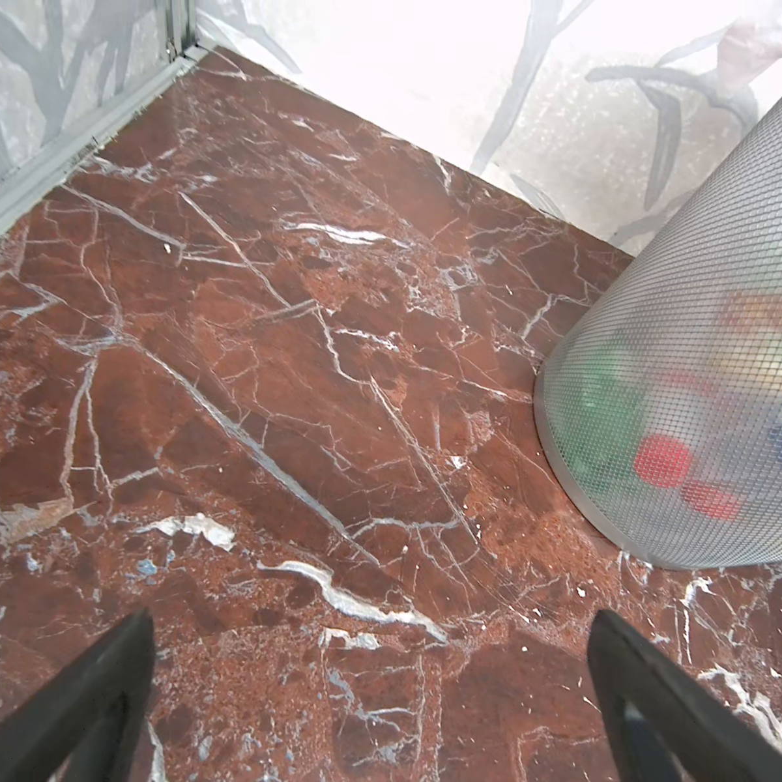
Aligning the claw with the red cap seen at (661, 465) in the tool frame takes 19.2 centimeters to the right and 8.1 centimeters down.
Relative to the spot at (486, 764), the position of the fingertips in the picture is higher.
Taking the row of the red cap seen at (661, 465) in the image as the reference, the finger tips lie below it.
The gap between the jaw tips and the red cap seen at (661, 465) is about 26.9 centimeters.
